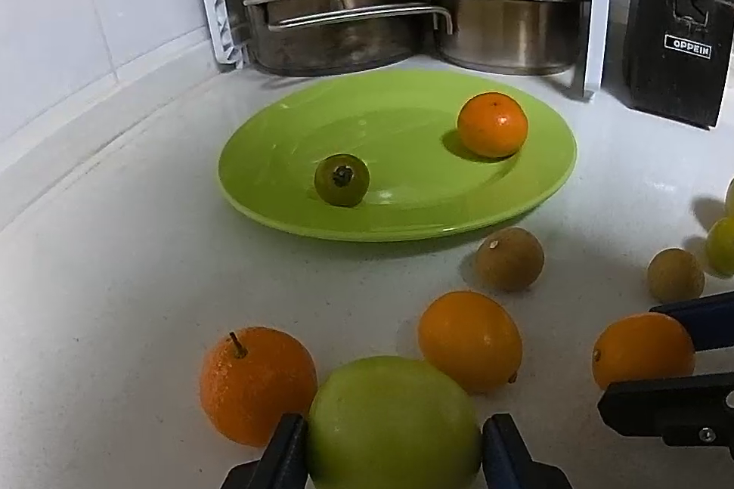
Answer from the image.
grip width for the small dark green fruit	28 millimeters.
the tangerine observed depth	247 millimeters.
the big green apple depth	105 millimeters.
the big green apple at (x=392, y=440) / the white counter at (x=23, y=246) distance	327 millimeters.
